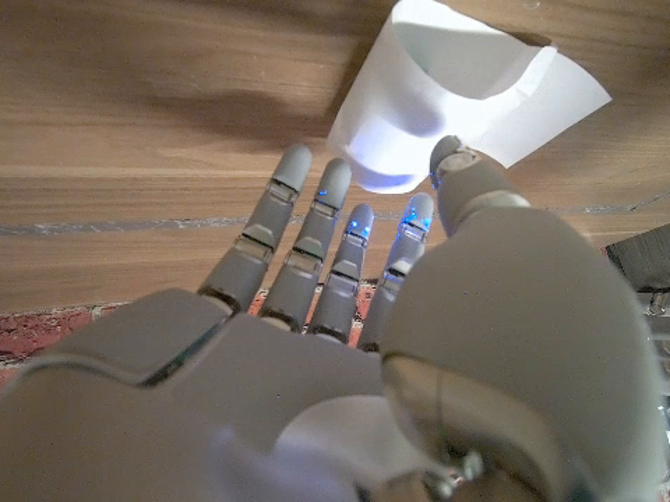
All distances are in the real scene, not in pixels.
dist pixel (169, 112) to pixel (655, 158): 44 centimeters.
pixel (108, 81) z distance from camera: 15 centimeters.
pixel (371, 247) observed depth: 43 centimeters.
